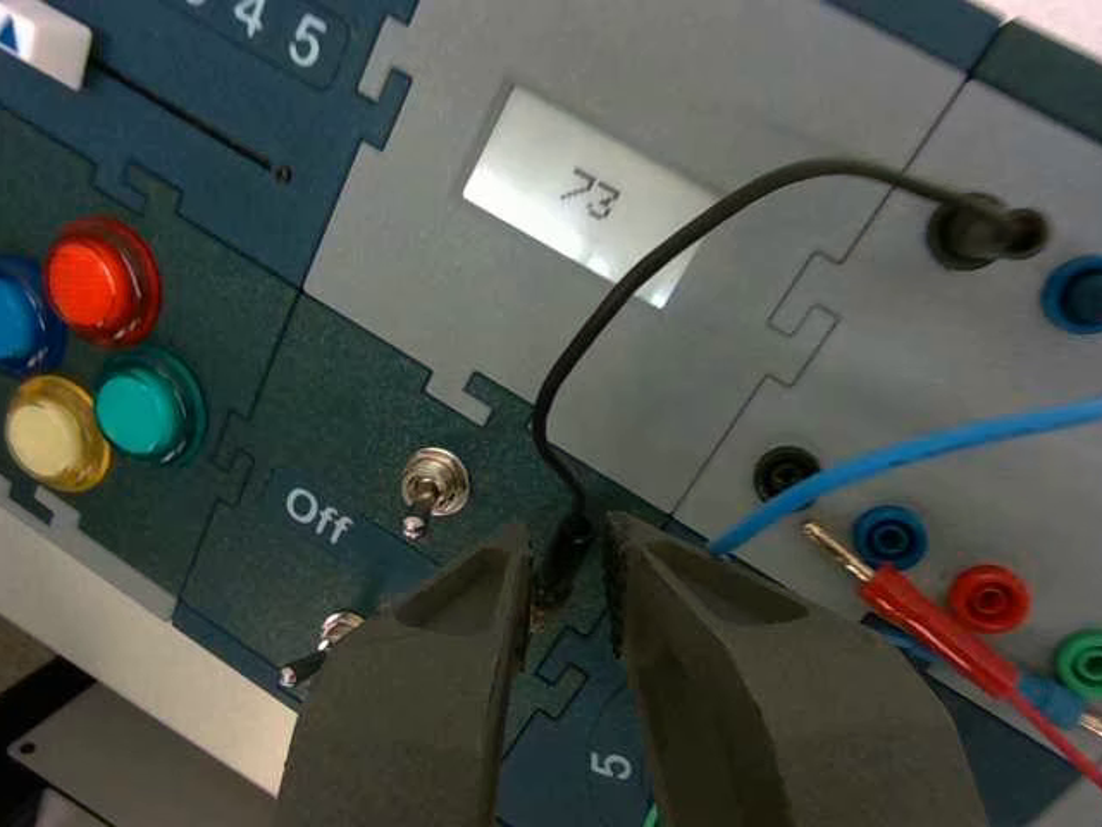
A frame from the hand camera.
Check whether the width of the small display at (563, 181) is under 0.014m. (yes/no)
No
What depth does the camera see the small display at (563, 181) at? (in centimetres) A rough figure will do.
The camera is 15cm from the small display at (563, 181).
